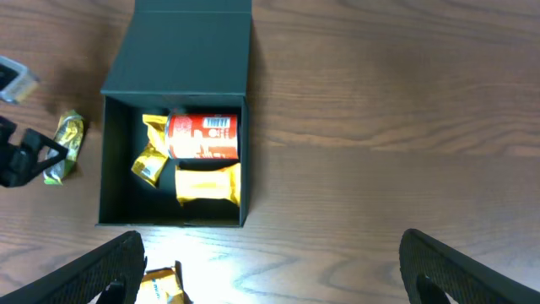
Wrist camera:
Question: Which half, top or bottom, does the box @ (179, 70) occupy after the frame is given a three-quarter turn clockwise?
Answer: Bottom.

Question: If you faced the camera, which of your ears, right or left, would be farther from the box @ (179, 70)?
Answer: Left.

